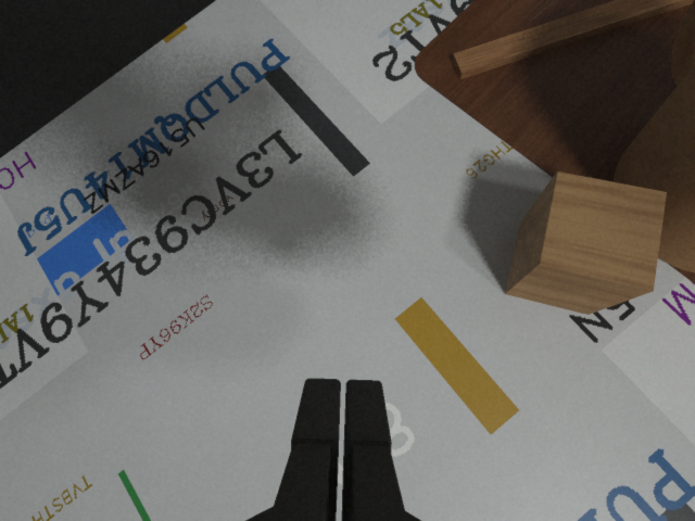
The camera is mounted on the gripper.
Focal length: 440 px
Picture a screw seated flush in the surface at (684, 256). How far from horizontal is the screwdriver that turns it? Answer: around 3°
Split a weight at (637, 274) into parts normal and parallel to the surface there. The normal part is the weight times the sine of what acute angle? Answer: around 90°
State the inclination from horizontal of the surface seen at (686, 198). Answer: around 88°
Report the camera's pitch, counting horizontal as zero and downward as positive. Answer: around 73°
